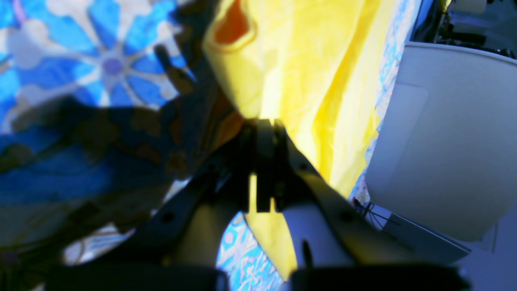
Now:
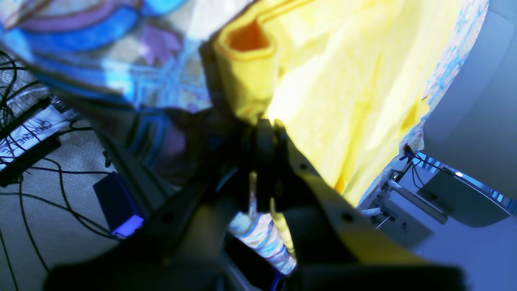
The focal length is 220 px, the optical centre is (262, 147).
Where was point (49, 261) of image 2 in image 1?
out of view
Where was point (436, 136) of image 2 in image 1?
[378, 185]
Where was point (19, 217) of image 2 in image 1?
out of view
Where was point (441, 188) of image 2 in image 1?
[397, 233]
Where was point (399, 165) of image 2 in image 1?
hidden
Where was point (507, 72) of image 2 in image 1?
[415, 135]
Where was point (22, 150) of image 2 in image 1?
out of view
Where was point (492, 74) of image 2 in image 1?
[405, 136]
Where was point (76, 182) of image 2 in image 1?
out of view
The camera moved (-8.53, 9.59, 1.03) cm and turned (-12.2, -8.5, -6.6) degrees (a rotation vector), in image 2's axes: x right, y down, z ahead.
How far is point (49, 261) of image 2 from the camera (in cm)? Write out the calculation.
Same point in image 1: out of view, so can't triangulate
Depth by eye ≈ 89.9 cm
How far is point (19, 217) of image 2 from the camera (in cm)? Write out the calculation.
Same point in image 1: out of view, so can't triangulate
Depth by eye ≈ 74.2 cm
